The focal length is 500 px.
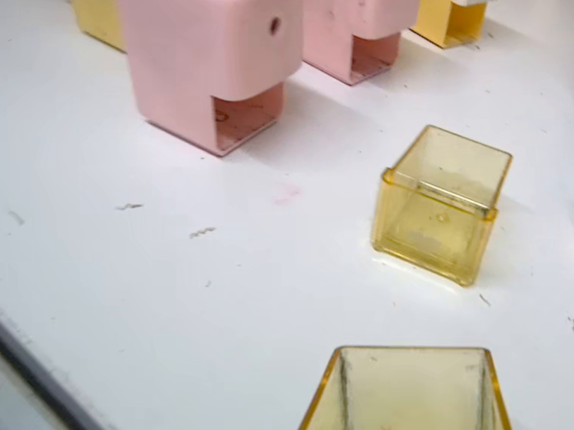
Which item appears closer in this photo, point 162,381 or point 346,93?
point 162,381

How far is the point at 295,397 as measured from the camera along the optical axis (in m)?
0.17

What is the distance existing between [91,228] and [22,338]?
53 millimetres

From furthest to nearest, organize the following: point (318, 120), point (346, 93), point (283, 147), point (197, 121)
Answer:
point (346, 93) > point (318, 120) > point (283, 147) > point (197, 121)

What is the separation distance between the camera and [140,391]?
0.17 metres

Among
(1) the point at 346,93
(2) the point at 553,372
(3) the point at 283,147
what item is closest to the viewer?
(2) the point at 553,372

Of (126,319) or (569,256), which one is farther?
(569,256)

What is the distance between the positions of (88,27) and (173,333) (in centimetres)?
24.8

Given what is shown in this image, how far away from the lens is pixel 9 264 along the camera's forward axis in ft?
0.72

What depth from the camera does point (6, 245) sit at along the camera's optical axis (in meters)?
0.23

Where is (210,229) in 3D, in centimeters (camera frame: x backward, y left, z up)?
(-23.4, 3.0, -0.6)

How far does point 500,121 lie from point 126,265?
0.25 metres

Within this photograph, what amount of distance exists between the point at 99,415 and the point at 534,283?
17.4 cm

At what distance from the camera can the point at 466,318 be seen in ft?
0.64

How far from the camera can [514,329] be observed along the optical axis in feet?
0.63

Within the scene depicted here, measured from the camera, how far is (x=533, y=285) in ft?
0.69

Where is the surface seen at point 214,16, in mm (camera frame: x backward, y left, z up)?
(-229, 27, 79)

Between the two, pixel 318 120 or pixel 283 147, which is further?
pixel 318 120

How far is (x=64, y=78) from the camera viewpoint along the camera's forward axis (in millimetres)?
331

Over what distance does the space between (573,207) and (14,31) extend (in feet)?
1.20

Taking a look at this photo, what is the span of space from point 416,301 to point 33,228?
0.16m

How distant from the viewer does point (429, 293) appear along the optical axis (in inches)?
8.08

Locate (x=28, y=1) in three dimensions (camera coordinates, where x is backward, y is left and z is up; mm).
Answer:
(-421, 178, 144)
